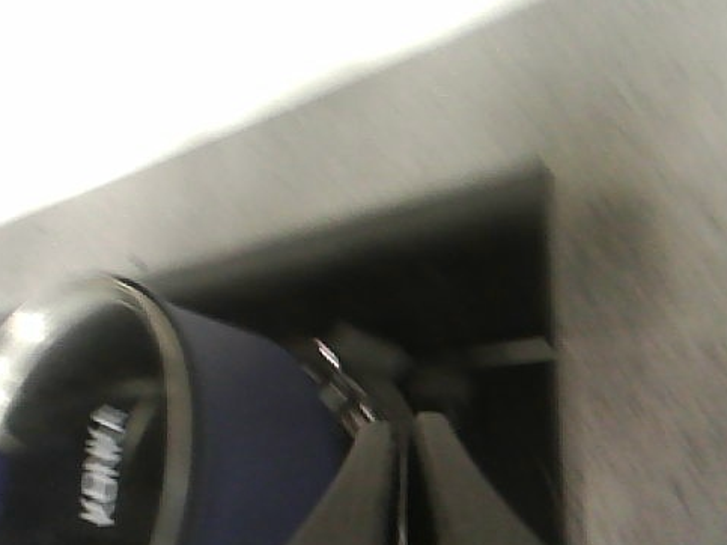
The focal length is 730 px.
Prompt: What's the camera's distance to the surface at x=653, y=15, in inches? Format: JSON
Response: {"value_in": 14.5}

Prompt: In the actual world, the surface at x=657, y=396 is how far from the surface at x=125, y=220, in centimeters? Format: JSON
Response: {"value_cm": 45.3}

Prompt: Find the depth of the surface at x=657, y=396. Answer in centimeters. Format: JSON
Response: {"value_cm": 30.2}

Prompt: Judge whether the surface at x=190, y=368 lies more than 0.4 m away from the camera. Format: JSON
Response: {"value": false}

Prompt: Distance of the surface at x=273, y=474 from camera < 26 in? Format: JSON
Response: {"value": true}

